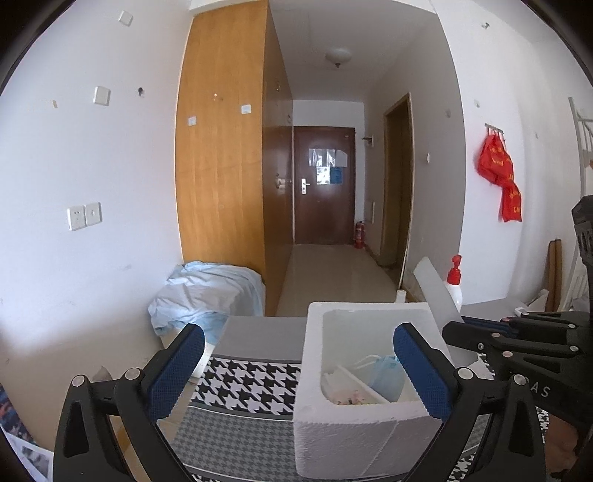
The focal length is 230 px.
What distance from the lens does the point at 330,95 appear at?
9.685 feet

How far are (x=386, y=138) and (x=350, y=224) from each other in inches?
67.71

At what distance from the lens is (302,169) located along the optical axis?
3574 millimetres

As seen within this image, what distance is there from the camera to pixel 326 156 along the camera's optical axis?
11.437 feet

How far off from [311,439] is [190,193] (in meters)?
1.459

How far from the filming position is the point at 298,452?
145 millimetres

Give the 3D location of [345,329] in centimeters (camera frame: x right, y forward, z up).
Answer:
(6.0, 27.2, -8.9)

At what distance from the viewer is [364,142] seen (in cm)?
334.9

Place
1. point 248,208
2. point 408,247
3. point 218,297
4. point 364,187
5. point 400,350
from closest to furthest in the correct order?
point 400,350, point 218,297, point 248,208, point 408,247, point 364,187

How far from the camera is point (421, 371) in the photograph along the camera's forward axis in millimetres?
77

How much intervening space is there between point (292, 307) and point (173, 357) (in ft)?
6.378

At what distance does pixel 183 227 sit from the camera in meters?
1.366

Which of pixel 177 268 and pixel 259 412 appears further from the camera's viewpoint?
pixel 177 268

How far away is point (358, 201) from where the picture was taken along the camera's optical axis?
3698mm

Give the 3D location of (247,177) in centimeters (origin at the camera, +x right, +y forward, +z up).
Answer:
(-29.8, 125.6, 47.1)

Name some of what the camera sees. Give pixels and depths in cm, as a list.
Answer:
- wooden wardrobe (222, 148): 120.0 cm
- pale blue soft plastic bag (386, 375): 23.1 cm
- white divider (356, 382): 24.4 cm

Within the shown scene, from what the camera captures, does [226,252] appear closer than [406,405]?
No

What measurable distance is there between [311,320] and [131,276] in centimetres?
106.2
